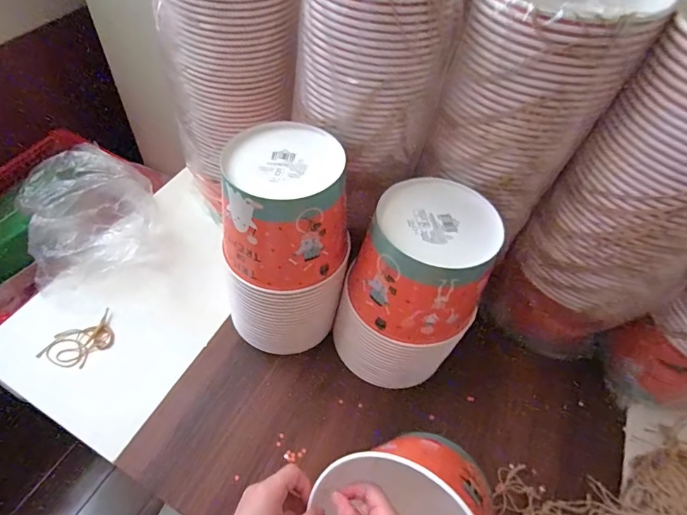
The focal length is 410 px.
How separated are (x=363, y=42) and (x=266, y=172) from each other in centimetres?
15.2

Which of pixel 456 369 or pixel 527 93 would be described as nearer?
pixel 527 93

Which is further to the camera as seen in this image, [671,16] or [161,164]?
[161,164]

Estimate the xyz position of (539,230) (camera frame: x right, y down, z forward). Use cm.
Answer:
(23.7, -3.4, 54.5)

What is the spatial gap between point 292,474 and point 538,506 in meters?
0.324

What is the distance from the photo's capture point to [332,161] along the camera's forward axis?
17.21 inches

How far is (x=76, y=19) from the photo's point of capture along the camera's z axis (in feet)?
3.068

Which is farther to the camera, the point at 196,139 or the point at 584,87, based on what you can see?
the point at 196,139

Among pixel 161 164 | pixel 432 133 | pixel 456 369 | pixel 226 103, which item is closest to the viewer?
pixel 432 133

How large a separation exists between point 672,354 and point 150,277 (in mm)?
725

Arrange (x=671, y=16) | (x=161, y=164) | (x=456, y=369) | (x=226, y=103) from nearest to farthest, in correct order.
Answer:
(x=671, y=16)
(x=226, y=103)
(x=456, y=369)
(x=161, y=164)

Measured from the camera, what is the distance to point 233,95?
1.779 feet

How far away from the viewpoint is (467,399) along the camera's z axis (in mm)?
599

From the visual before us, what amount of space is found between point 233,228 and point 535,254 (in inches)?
14.96

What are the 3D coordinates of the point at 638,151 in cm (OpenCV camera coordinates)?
(27.0, -9.9, 42.4)

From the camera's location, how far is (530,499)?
0.533m

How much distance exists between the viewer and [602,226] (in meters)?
0.471

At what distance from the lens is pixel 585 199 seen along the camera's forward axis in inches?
19.00

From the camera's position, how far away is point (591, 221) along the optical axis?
48.1 cm

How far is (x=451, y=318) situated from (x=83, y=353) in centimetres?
50.3

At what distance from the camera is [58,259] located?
564mm

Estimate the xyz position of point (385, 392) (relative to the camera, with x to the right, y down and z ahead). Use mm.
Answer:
(55, 190, 593)

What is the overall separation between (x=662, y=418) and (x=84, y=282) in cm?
83.0
